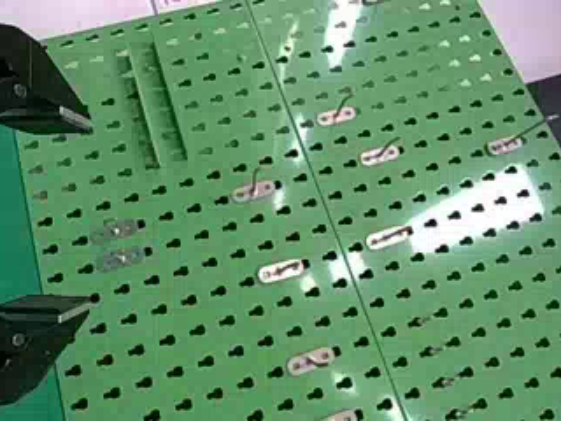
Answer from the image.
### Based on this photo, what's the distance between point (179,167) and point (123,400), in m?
0.381 meters

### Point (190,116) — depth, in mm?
689 millimeters

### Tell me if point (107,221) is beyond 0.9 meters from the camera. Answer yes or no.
No

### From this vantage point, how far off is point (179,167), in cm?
65.6 centimeters

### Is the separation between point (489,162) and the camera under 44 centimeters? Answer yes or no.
No

